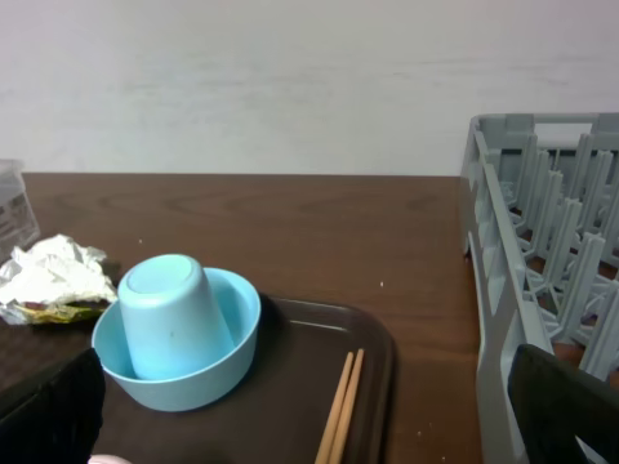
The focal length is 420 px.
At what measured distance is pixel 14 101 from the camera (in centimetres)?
66.6

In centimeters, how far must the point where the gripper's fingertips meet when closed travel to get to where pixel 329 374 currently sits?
22.4

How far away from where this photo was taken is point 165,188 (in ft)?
2.07

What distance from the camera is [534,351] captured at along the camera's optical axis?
0.289 ft

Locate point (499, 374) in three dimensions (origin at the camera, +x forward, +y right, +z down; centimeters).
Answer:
(23.7, 10.6, 8.0)

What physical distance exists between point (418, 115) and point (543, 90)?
0.15 m

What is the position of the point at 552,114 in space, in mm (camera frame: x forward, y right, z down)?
(482, 277, -135)

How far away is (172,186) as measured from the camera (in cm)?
63.8

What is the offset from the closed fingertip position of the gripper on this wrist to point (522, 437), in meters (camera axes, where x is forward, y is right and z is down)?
(-0.003, 0.049, 0.010)

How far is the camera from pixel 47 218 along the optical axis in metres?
0.57

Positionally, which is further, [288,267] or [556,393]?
[288,267]

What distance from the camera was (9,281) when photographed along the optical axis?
385 mm

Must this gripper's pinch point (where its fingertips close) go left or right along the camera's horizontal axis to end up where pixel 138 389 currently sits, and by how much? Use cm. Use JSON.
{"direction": "left", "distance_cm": 10.6}

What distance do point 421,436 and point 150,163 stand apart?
586mm

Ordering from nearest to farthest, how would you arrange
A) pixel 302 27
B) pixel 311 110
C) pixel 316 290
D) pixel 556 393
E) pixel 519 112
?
pixel 556 393 → pixel 316 290 → pixel 519 112 → pixel 302 27 → pixel 311 110

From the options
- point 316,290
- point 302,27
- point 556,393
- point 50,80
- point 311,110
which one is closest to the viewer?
point 556,393

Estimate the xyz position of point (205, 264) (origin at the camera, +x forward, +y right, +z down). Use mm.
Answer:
(445, -111, 35)

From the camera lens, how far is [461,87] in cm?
53.8

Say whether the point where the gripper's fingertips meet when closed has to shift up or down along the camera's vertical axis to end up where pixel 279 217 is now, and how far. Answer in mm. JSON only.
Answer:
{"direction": "up", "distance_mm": 53}

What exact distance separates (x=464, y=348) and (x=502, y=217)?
106mm

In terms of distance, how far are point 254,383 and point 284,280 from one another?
128mm

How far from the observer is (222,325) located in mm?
291

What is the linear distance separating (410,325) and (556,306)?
115 millimetres

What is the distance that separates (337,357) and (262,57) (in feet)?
1.38

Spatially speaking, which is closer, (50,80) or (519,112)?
(519,112)

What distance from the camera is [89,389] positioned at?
0.09 m
